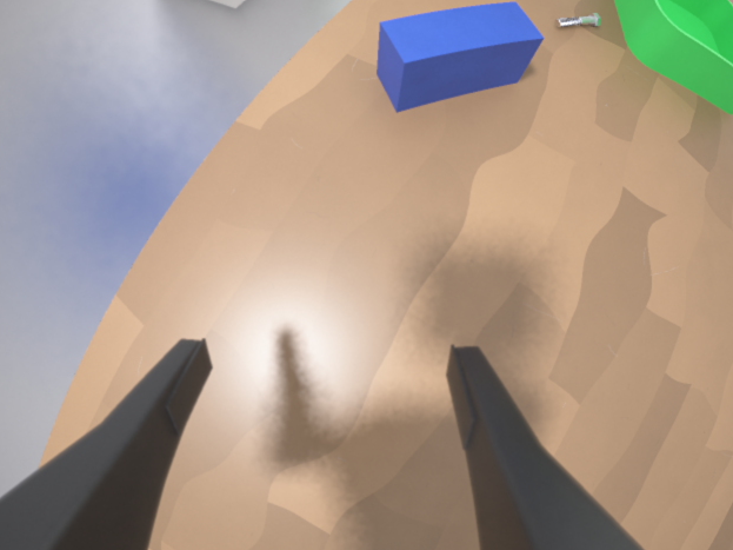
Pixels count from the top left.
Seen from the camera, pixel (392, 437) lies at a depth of 153 millimeters.
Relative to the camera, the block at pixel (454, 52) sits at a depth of 139 millimeters.
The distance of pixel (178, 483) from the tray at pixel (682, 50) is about 382 millimeters.
